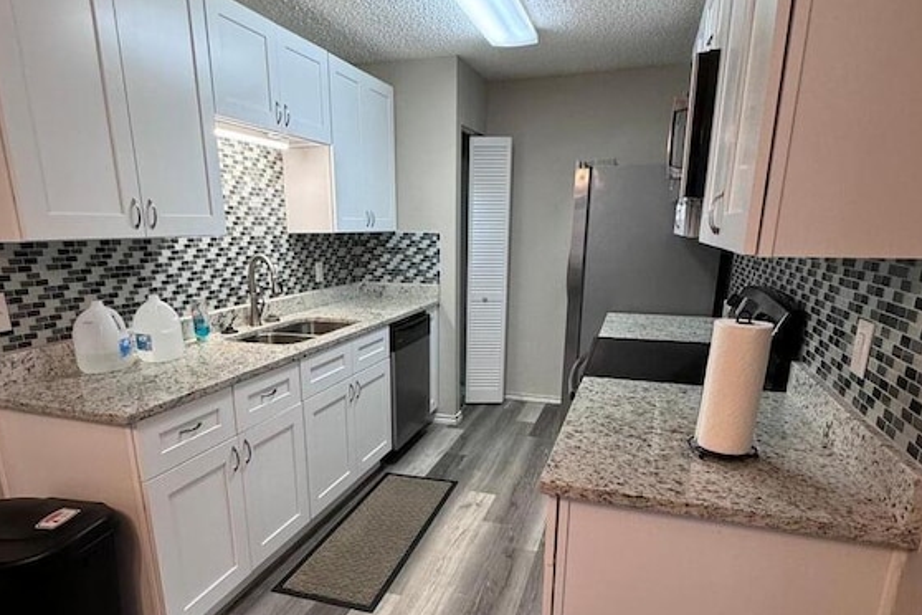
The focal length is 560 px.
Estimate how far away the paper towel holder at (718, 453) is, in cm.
132.9
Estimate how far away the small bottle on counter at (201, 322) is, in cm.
265.2
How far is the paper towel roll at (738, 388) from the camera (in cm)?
126.2
